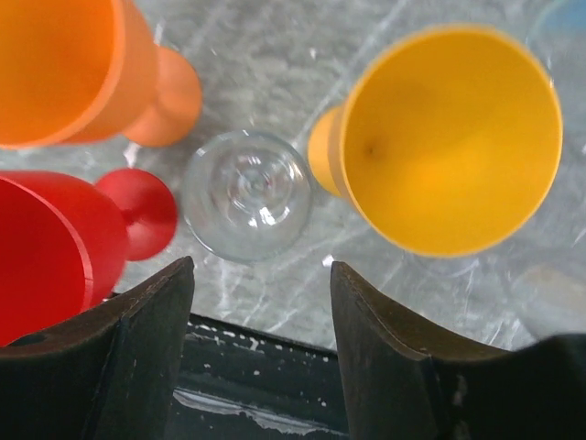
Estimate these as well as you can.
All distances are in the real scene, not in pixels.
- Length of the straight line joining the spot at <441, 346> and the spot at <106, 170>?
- 29.9 centimetres
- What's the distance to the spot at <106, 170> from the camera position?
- 30.6 centimetres
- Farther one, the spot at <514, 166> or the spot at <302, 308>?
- the spot at <302, 308>
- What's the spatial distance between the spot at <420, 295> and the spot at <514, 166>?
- 18.2 centimetres
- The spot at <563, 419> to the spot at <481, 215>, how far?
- 15.0 centimetres
